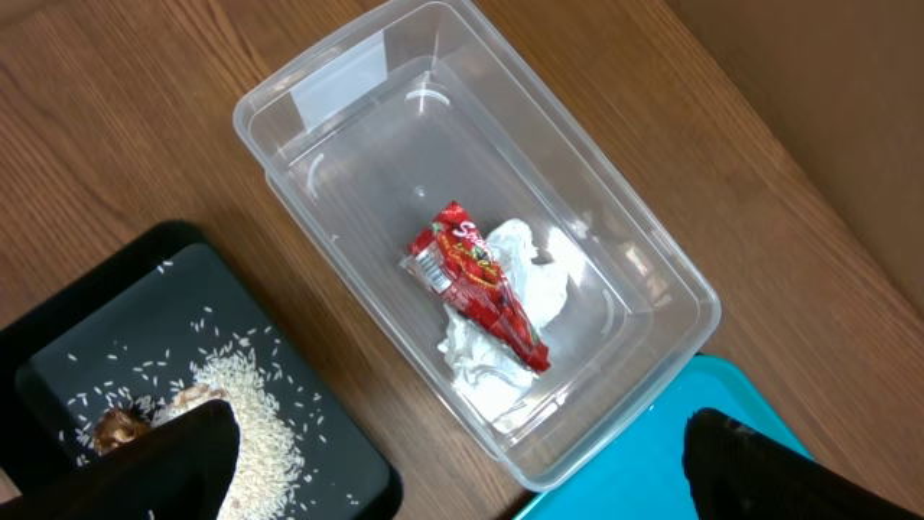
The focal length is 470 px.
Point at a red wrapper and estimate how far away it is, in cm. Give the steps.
Position in the image: (454, 265)
Endpoints: (426, 229), (548, 351)
Span in the image = √((548 - 426)² + (351 - 229)²) = 173 px
True span ≈ 12.4 cm
Depth = focal length · true span / span in the image = 470 · 12.4 / 173 = 33.7 cm
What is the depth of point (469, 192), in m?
0.416
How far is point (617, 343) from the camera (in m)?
0.412
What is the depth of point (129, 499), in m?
0.066
